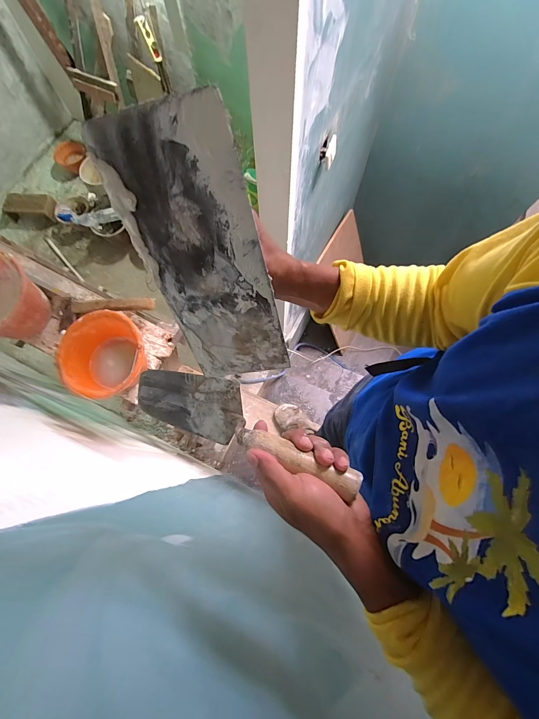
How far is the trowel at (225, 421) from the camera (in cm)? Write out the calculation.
Edges: (139, 379), (363, 479)
True span ≈ 29.3 cm
Span in the image = √((363 - 139)² + (479 - 379)²) = 245 px
Focal length ≈ 320 px
Distance = focal length · true span / span in the image = 320 · 29.3 / 245 = 38.3 cm
